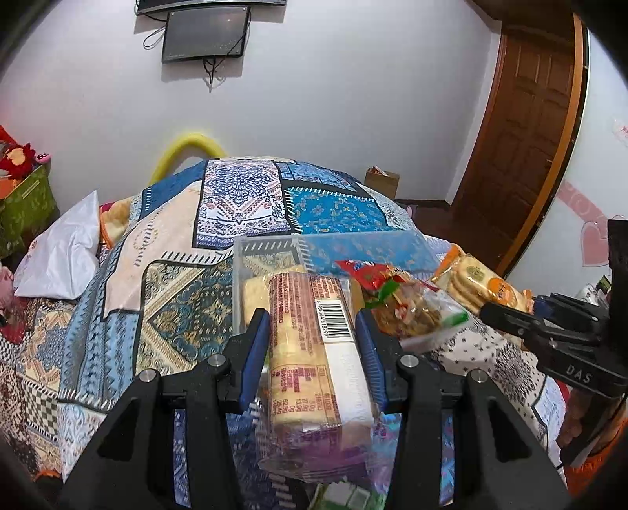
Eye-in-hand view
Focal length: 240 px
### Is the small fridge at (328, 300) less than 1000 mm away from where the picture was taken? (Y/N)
No small fridge in this image

### camera distance: the patchwork bedspread at (243, 196) less than the point at (449, 230)? (Y/N)
Y

### I need to know: is the point at (520, 266) over 600 mm from the camera? (Y/N)
Y

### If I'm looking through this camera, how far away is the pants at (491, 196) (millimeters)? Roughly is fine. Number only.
No pants in this image

